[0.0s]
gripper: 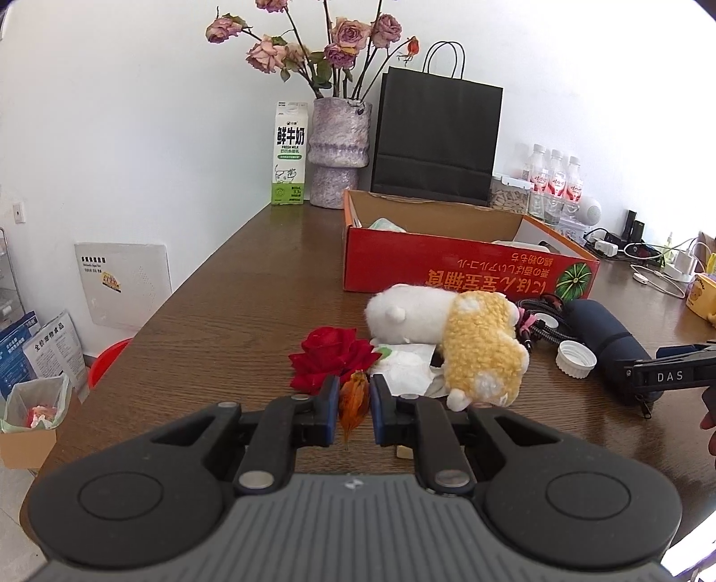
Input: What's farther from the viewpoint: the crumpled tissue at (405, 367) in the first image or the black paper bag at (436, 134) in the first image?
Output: That's the black paper bag.
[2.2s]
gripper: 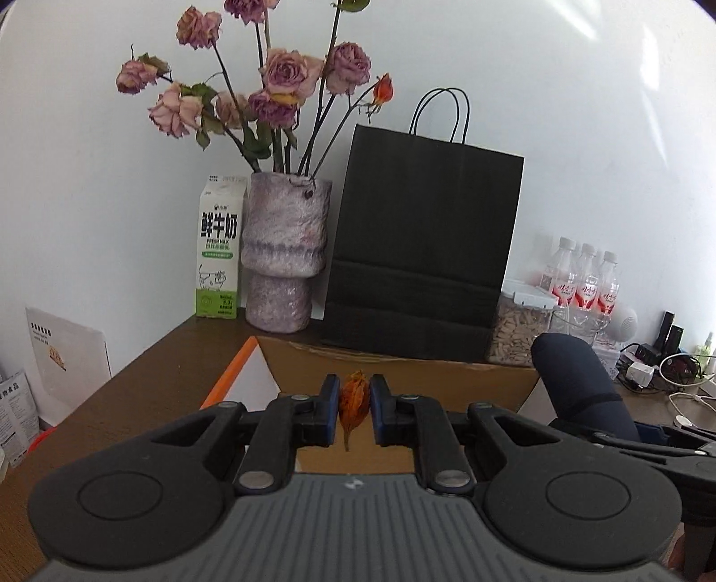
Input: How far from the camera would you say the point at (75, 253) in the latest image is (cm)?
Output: The depth is 62.5 centimeters.
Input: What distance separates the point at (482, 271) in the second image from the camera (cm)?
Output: Roughly 46.7 centimeters from the viewpoint.
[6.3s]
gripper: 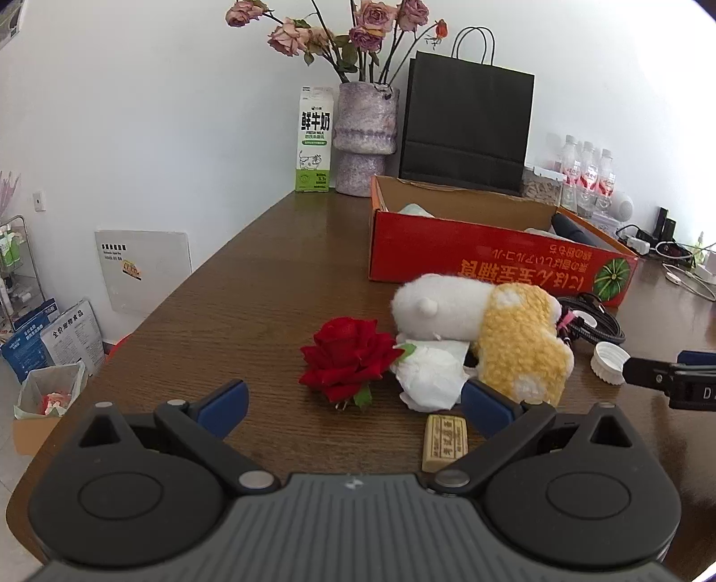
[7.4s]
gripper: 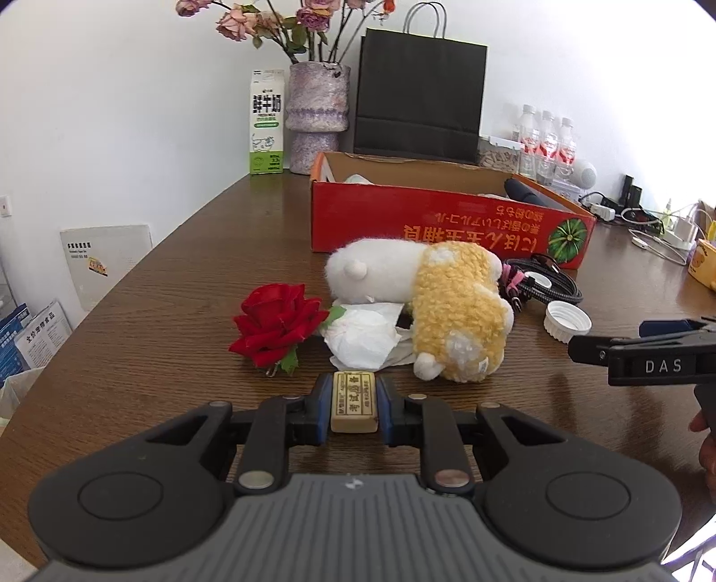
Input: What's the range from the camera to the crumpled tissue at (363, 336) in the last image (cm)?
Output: Roughly 18.5 centimeters.
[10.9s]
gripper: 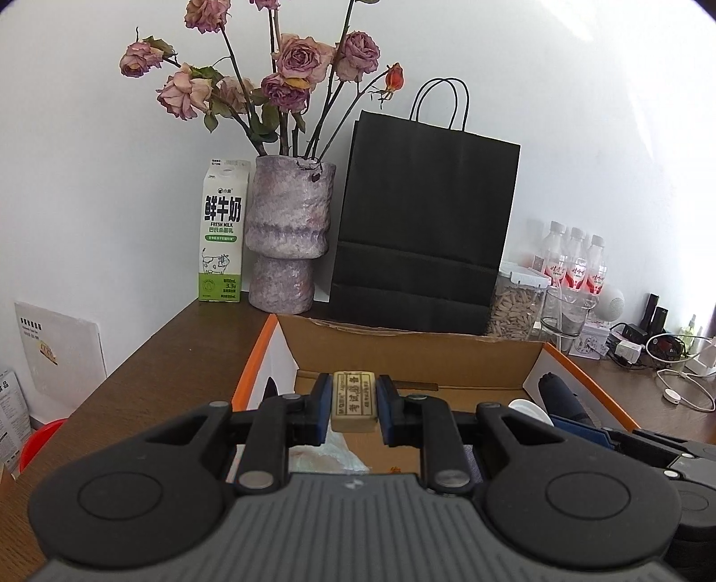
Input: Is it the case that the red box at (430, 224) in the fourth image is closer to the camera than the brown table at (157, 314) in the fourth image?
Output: nope
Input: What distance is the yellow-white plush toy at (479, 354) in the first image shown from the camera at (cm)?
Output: The yellow-white plush toy at (479, 354) in the first image shown sits about 20.2 centimeters away.
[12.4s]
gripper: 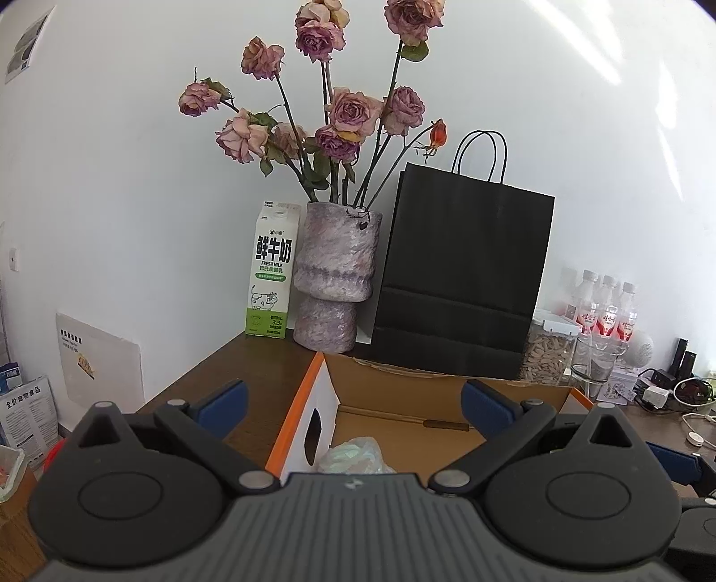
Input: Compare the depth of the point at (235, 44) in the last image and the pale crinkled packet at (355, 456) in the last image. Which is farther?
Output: I'd go with the point at (235, 44) in the last image.
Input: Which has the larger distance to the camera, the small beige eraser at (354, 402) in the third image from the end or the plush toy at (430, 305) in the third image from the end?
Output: The plush toy is the farther one.
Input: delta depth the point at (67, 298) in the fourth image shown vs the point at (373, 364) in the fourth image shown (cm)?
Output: It's 78.3 centimeters deeper.
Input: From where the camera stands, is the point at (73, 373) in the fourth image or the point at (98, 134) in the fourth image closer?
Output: The point at (73, 373) in the fourth image, by the look of it.
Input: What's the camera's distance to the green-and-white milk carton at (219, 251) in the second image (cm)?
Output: 50.5 centimeters.
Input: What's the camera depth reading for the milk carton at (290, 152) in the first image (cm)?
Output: 67.3 centimeters, roughly.
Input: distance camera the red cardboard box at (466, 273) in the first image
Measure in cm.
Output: Roughly 35.4 centimeters.
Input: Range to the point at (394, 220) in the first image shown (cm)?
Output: Somewhere near 55.5 centimeters.
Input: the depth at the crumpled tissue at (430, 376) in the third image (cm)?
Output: Approximately 18.2 centimeters.
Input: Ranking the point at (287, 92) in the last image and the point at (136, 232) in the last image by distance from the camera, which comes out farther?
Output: The point at (136, 232) in the last image sits farther back.
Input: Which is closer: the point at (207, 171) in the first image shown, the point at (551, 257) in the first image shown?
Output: The point at (551, 257) in the first image shown, by the look of it.
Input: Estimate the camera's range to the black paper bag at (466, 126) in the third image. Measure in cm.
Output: 59.2 centimeters or so.
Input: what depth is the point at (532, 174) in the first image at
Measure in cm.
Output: Roughly 71.8 centimeters from the viewpoint.
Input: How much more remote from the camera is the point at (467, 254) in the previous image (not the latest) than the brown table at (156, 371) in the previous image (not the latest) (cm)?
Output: About 17.5 centimeters further away.
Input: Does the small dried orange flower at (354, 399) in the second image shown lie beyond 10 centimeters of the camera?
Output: yep
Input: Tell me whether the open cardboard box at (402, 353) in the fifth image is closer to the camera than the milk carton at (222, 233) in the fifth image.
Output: yep
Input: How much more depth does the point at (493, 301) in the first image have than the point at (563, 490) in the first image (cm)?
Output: Something like 19.4 centimeters.
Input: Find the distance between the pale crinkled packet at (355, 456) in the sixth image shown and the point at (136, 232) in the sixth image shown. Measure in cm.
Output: Straight line: 76.0 centimeters.
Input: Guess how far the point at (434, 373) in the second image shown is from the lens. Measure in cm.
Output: It's 34.2 centimeters away.
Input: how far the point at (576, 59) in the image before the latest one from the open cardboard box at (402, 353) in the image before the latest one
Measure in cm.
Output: It's about 73.9 centimeters.
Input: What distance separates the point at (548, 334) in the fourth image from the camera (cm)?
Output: I'd estimate 23.7 centimeters.
